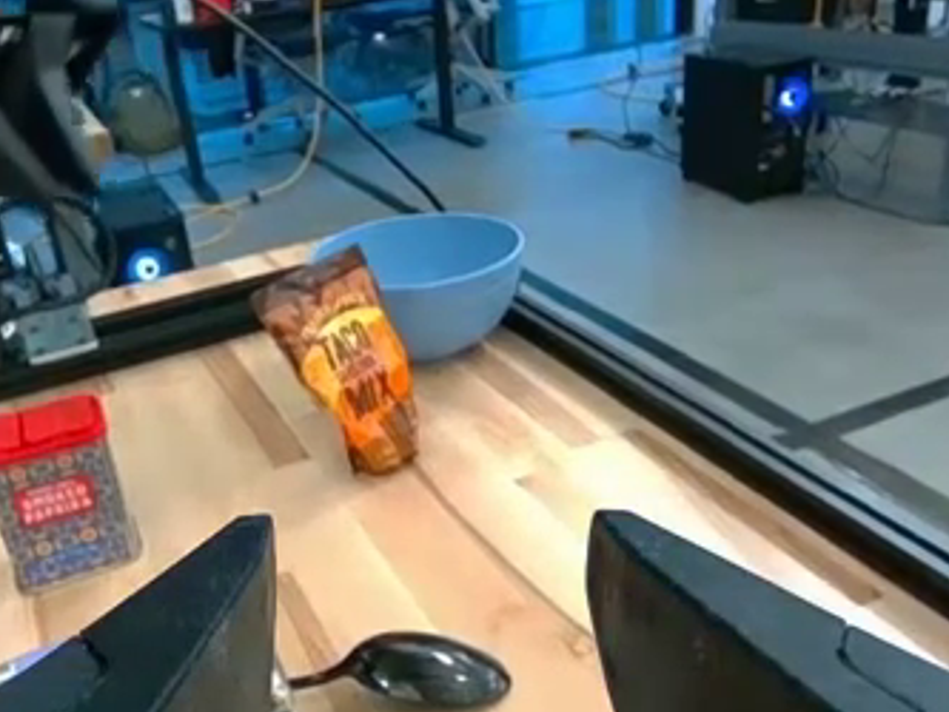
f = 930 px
Q1. Hey, are your fingertips off to the right of the orange snack packet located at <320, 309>?
A1. yes

Q2. In the image, to move the small red spice tin located at <41, 457> to the orange snack packet, is the direction down or up?
A2. up

Q3. In the photo, is the orange snack packet right or left of the small red spice tin located at <41, 457>?
A3. right

